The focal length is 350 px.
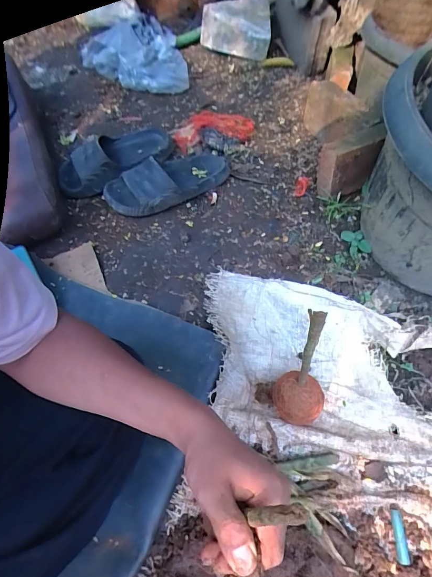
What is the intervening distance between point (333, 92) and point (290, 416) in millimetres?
699

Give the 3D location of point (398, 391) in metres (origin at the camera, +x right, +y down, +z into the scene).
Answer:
(0.289, 0.163, 0.558)

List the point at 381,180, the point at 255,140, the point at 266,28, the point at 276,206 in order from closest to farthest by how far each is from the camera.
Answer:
1. the point at 381,180
2. the point at 276,206
3. the point at 255,140
4. the point at 266,28

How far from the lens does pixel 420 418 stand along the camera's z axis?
50.7cm

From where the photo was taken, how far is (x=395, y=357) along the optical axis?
1.868 ft

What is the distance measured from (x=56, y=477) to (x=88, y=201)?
57.0 centimetres

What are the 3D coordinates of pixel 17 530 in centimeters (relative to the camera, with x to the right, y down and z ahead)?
(-21.2, 25.9, 37.6)

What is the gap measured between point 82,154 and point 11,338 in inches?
21.89

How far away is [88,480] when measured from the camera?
1.346 ft

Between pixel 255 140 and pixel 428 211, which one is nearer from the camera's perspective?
pixel 428 211

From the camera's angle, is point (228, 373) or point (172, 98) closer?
point (228, 373)

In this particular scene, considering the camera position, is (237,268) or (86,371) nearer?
(86,371)

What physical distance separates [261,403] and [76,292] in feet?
1.240

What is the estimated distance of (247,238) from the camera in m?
0.703

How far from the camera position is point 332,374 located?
0.581 meters

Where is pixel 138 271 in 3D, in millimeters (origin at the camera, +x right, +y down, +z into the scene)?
(-144, -31, 655)

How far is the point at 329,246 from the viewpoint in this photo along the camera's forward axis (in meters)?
0.697

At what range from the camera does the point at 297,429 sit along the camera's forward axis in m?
0.516

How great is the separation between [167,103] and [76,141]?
0.845ft

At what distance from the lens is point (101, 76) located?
3.184 ft

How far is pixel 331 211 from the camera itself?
2.346ft

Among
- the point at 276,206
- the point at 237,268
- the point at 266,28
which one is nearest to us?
the point at 237,268

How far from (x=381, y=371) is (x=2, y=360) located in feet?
1.709
